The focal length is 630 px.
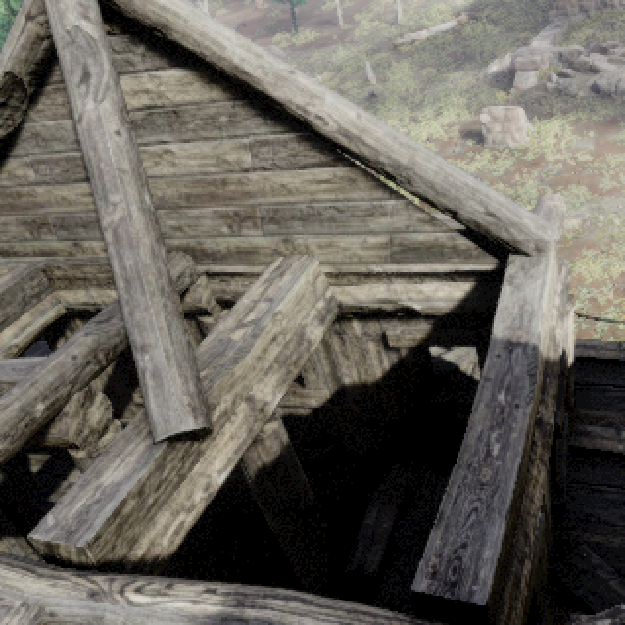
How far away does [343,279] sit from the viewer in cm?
714

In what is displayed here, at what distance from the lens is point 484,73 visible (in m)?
27.4

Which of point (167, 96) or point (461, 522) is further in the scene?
point (167, 96)

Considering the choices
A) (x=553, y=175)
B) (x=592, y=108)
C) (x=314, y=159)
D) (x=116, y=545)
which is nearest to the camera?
(x=116, y=545)

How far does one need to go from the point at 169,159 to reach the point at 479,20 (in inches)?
1382

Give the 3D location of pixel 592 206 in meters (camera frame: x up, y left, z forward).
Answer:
(2.81, -7.68, 17.04)

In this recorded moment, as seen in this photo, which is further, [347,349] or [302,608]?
[347,349]

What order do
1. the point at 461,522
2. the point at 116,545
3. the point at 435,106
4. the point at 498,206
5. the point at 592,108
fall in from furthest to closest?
the point at 435,106
the point at 592,108
the point at 498,206
the point at 116,545
the point at 461,522

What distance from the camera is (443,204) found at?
19.9 feet

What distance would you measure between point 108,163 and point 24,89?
9.18 feet

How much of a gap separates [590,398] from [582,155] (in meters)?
12.8

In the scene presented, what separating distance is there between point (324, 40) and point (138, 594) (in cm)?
4956

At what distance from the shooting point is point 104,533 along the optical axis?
158 inches

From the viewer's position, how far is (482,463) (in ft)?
12.5

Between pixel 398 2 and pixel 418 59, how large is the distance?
12.2 m

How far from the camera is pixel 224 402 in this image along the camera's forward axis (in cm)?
526

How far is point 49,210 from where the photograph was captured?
8.25m

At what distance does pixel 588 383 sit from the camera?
9.03 metres

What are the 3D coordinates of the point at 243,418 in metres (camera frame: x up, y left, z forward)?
(-0.95, 0.58, 5.46)

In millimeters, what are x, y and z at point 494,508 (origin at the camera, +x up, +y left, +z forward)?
(-1139, -1058, 3457)

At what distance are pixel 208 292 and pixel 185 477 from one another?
3.49 metres

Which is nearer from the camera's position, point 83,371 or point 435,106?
point 83,371

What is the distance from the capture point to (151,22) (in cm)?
626
